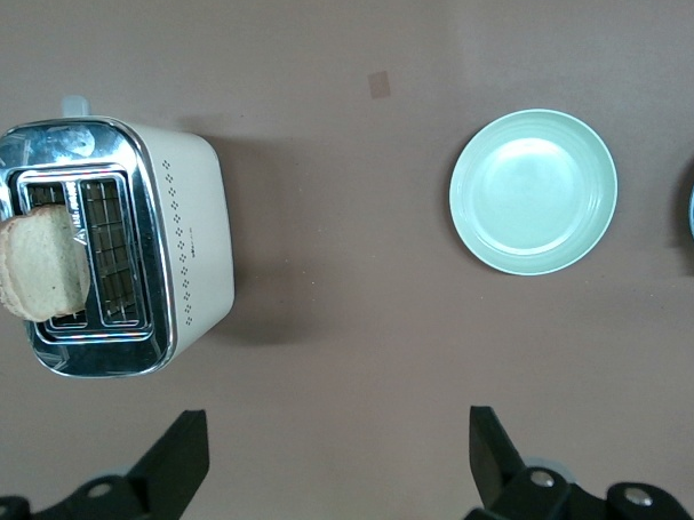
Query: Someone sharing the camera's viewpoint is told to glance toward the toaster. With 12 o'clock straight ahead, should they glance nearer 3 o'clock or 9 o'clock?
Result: 9 o'clock
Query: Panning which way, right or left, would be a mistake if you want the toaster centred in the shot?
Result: right
